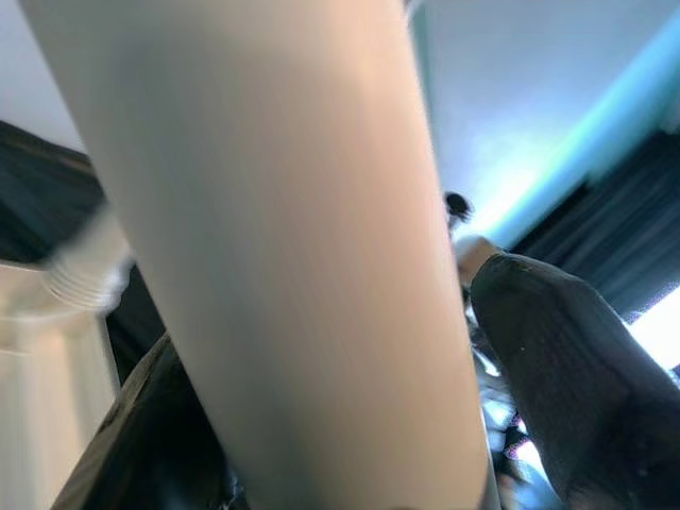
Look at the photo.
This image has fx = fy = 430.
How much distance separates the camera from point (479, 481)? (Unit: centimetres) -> About 6.5 cm
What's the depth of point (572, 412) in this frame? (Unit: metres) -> About 0.061 m
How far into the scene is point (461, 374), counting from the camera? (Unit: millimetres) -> About 61 mm
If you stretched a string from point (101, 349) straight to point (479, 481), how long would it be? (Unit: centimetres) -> About 34.3 cm
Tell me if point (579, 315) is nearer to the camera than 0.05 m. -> Nope
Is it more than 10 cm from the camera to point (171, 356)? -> Nope
